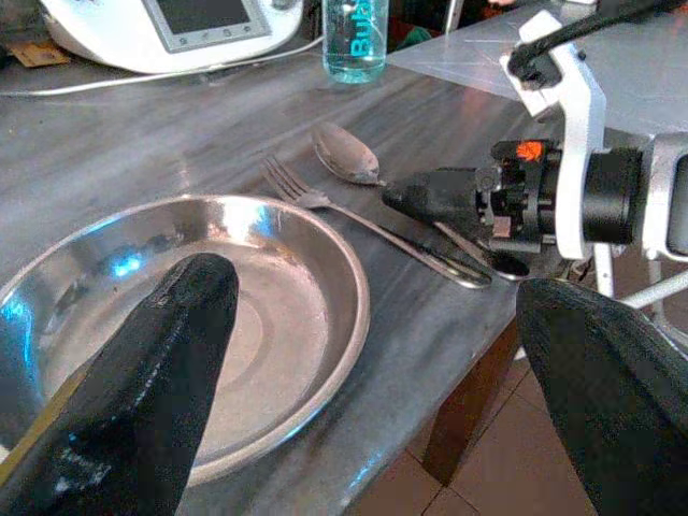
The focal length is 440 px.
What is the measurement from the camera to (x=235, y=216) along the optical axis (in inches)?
9.85

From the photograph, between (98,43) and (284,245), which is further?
(98,43)

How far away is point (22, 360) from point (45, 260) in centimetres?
5.2

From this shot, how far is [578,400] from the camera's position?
0.077 meters

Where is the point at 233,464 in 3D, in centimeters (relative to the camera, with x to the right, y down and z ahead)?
(-3.8, 6.9, 14.2)

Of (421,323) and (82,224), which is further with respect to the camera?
(82,224)

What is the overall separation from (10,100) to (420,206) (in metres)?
0.435

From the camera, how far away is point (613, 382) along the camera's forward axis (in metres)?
0.069

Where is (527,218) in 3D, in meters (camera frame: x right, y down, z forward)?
(0.090, -0.017, 0.219)

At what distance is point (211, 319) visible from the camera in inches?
3.27

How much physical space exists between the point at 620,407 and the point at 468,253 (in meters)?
0.206

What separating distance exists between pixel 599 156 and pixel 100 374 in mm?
223

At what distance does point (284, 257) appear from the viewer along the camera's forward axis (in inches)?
9.68

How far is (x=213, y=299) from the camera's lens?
84mm

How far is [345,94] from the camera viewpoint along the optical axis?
46.7cm

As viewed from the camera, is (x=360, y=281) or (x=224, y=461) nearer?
(x=224, y=461)

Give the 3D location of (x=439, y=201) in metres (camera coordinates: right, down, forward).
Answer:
(0.053, -0.031, 0.256)

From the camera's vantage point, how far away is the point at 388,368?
0.208 metres

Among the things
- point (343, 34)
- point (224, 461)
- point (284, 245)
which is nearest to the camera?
point (224, 461)

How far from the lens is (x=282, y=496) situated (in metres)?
0.165

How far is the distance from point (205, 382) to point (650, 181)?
20.2 centimetres

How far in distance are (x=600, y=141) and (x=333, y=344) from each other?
165 mm

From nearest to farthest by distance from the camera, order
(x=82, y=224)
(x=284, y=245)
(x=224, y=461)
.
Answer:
(x=224, y=461), (x=284, y=245), (x=82, y=224)
